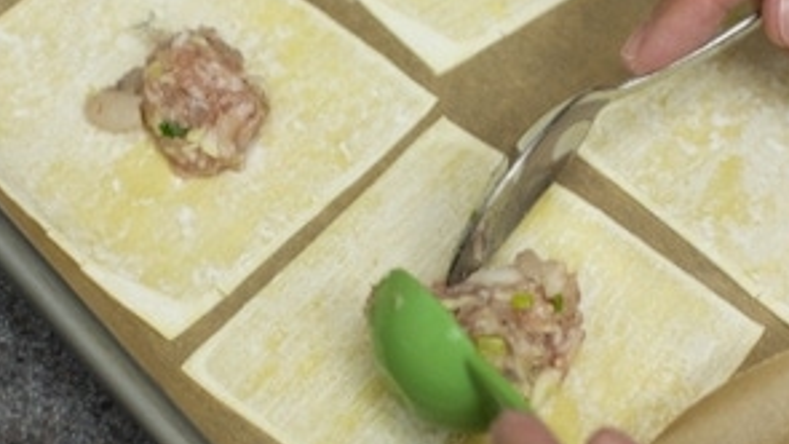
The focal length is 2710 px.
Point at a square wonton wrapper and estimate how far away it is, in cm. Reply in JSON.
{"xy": [415, 234], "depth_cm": 57.5}
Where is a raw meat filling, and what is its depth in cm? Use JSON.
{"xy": [188, 102], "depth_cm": 57.2}
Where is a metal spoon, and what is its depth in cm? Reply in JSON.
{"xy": [581, 116], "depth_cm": 57.4}
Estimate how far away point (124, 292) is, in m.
0.560
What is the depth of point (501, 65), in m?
0.603
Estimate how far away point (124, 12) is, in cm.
59.5
